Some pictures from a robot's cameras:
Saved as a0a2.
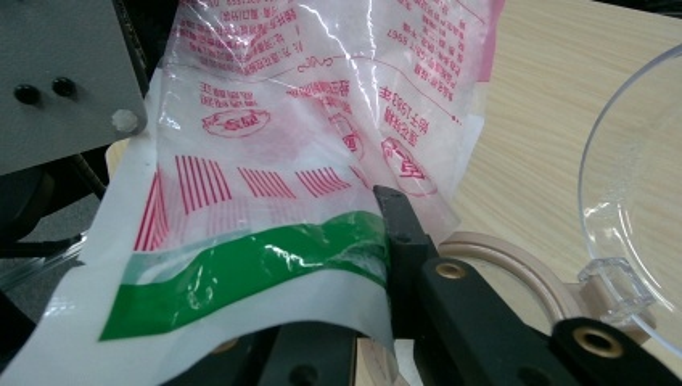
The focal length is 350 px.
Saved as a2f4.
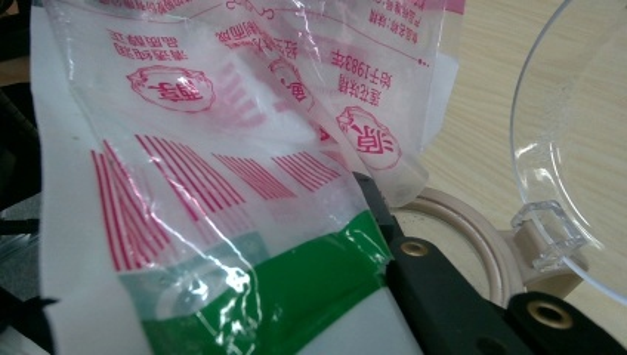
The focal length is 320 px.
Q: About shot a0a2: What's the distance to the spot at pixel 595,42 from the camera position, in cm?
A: 37
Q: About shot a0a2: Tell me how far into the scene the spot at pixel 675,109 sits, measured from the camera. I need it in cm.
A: 29
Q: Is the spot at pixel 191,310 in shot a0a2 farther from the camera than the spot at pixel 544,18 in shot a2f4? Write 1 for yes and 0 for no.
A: 0
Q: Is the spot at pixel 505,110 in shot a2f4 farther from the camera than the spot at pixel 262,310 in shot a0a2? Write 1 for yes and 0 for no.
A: 1
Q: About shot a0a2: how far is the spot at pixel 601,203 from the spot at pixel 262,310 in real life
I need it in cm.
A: 27
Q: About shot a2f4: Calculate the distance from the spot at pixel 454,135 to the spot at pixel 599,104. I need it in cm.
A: 11
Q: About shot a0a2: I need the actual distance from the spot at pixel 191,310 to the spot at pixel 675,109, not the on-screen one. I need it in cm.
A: 39
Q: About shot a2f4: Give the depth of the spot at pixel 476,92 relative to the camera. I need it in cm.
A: 29
